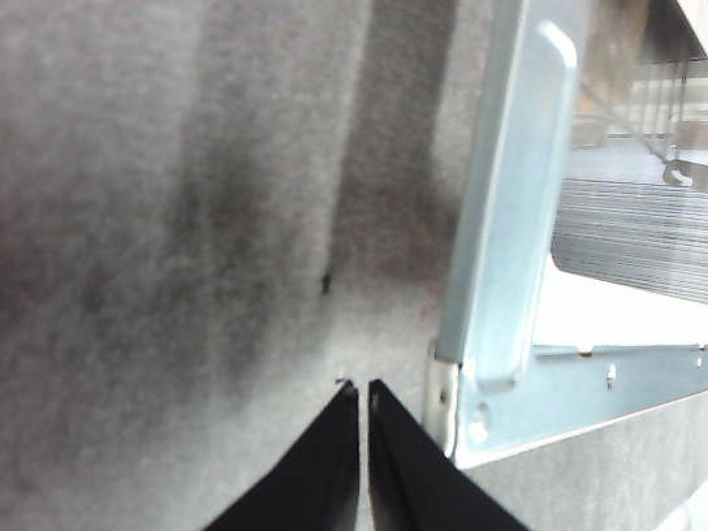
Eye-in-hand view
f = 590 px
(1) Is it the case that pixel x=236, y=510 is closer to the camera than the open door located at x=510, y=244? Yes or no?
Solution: Yes
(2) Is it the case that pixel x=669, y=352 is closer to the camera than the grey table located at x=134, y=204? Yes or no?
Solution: No
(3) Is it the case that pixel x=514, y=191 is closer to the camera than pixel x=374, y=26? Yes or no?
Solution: Yes
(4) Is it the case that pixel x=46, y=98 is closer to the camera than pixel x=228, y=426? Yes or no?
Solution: Yes
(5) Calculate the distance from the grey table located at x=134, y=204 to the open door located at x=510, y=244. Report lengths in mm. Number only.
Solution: 72
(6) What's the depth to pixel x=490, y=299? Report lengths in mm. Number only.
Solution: 116
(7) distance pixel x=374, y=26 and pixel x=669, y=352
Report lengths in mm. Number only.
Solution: 174
